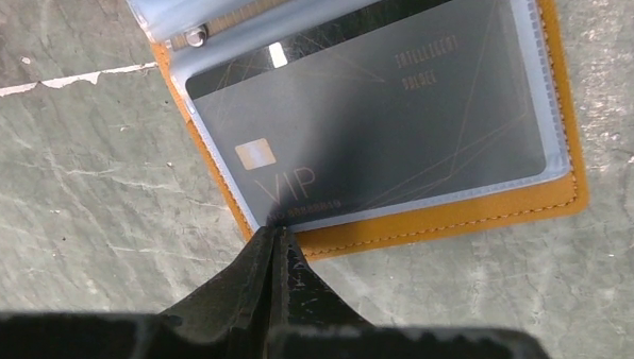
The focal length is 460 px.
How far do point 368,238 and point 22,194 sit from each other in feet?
0.449

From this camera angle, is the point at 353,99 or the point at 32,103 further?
the point at 32,103

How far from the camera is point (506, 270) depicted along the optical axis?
5.75 inches

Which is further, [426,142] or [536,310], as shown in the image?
[536,310]

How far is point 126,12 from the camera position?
13.5cm

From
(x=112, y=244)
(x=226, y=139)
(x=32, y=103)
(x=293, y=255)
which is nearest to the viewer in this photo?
(x=293, y=255)

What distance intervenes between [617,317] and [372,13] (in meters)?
0.120

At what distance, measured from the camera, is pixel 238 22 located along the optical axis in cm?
12.3

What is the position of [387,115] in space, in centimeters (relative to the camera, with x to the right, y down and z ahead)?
(1.8, -1.7, 12.0)

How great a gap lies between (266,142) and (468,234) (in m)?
0.068

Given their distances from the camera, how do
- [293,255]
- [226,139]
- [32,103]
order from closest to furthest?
[293,255] → [226,139] → [32,103]

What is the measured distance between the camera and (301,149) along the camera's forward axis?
0.131m

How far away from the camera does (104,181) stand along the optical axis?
0.164 metres

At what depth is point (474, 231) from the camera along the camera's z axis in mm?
137

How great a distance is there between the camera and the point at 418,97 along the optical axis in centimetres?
11.6

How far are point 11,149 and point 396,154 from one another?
143 mm

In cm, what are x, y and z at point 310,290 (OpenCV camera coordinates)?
(-0.1, 2.2, 9.2)

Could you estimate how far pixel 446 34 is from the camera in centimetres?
10.8

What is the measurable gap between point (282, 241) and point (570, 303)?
3.70 inches

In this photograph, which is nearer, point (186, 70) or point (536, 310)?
point (186, 70)

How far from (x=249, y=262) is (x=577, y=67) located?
9.5 centimetres

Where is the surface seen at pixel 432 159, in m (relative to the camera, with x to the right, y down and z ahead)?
(0.030, -0.005, 0.123)

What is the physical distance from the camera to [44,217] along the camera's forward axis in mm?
178
